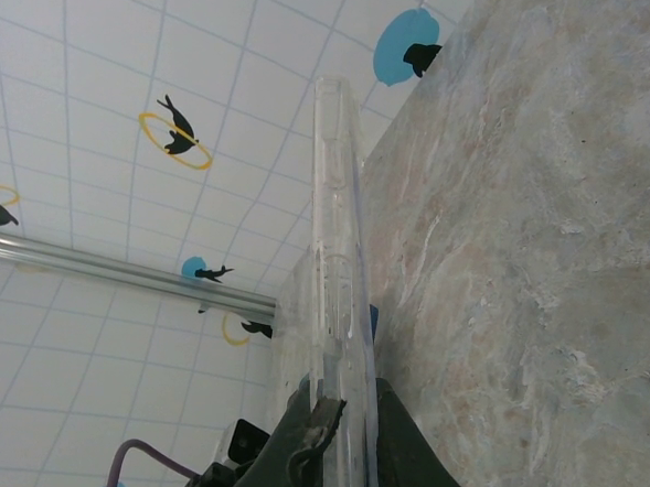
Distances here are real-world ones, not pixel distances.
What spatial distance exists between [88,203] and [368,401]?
715 millimetres

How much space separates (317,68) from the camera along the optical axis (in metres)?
0.492

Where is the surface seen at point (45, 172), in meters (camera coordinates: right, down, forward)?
(-0.403, -0.103, 0.630)

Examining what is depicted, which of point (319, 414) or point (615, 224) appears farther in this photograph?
point (615, 224)

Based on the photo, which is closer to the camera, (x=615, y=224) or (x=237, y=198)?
(x=615, y=224)

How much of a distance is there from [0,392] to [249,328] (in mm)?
396

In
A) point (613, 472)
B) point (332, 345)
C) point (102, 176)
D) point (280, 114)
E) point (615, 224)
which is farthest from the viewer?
point (102, 176)

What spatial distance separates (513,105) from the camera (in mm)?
305

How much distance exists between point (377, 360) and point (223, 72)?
364 millimetres

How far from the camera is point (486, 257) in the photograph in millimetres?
288

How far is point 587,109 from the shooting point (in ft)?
0.788

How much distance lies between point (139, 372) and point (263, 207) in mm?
351

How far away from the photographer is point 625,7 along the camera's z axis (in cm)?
23.4

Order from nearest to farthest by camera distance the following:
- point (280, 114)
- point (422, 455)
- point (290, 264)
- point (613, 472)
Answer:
point (422, 455)
point (613, 472)
point (280, 114)
point (290, 264)

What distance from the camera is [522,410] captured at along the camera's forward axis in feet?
0.739

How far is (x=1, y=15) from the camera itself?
0.461 meters

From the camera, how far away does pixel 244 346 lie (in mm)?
829

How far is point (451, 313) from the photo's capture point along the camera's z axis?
30.7 centimetres

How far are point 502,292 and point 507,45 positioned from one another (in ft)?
0.662

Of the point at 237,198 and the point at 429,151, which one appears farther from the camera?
the point at 237,198

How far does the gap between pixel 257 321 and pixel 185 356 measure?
0.154 metres

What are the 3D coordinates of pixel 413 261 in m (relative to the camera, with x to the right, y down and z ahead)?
(0.078, 0.016, 0.380)

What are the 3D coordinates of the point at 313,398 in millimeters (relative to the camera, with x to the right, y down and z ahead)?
(-2, 29, 81)
